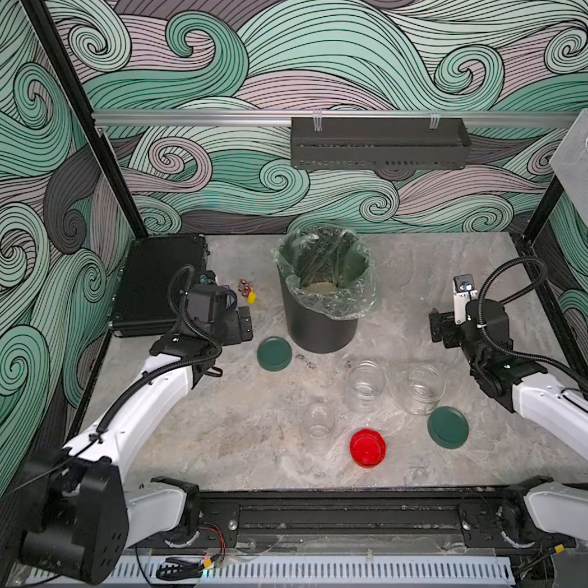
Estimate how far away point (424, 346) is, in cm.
99.8
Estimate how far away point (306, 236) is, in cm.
91.3
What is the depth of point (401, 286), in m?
1.124
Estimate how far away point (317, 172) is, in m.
1.103
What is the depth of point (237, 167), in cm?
111.1
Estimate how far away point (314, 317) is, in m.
0.823
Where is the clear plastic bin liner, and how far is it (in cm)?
(329, 271), 100.9 cm
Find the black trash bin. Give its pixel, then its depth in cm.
(315, 330), 95.3 cm
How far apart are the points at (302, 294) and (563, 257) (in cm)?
78.6
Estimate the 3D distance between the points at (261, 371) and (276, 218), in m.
0.476
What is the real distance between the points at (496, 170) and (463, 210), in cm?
15.0
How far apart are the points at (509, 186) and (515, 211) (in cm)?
11.0
